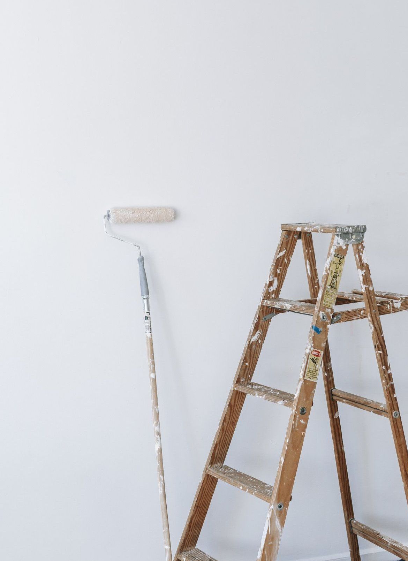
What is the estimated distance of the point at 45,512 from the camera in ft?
7.35

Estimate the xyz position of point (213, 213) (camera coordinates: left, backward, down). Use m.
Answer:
(-0.03, -2.35, -0.25)

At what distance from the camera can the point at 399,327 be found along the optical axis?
262cm

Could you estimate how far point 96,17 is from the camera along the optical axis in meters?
2.17

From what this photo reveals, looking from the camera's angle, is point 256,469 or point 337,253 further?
point 256,469

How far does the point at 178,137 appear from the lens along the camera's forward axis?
2287 millimetres

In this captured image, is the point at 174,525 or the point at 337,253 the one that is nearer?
the point at 337,253

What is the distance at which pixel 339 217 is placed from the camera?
251 centimetres

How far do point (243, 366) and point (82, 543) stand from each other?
89 cm

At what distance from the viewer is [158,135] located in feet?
7.44

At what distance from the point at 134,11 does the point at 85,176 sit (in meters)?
0.61

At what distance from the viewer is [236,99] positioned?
2342 mm

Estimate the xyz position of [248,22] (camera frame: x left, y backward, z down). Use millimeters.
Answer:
(-166, -2331, -960)

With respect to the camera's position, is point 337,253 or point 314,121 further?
point 314,121

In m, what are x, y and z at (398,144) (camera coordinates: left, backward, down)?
(-0.80, -2.57, -0.56)

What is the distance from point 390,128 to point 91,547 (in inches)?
79.2

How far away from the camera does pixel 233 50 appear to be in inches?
91.4

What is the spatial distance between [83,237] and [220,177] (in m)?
0.56

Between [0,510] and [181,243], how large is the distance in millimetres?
1147

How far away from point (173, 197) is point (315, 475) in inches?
49.7

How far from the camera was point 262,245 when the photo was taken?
2.42m
